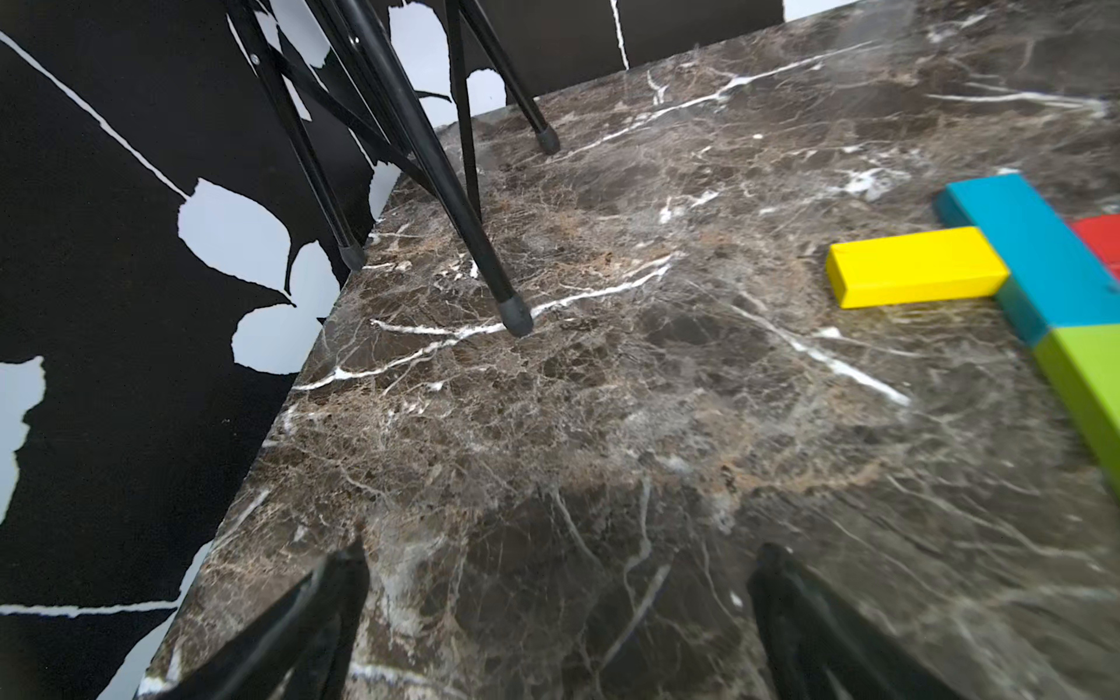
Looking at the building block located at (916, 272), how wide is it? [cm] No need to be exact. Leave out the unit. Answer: 3
